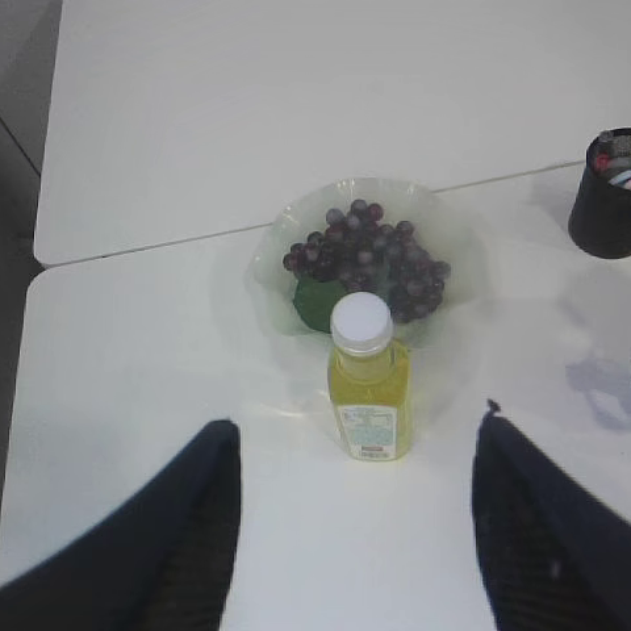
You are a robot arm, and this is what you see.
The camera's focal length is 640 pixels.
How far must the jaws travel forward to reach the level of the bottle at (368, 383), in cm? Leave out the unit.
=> 30.3
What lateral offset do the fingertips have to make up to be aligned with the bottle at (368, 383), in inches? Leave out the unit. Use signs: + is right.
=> 0.5
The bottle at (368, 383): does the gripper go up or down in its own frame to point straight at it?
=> down
